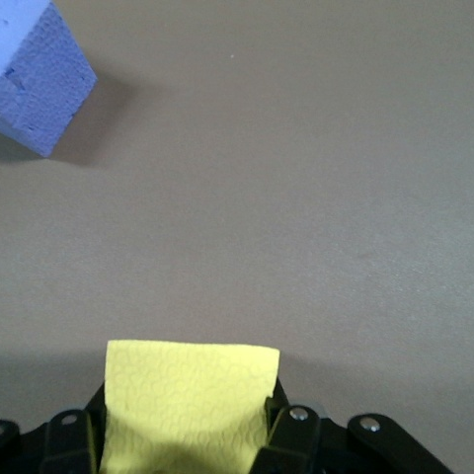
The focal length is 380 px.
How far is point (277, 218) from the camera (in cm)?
21.1
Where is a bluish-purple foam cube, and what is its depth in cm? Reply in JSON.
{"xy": [5, 58], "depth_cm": 17.1}
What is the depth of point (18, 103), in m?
0.18
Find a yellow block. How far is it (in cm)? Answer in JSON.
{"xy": [185, 402], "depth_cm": 12.0}
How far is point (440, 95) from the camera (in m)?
0.22
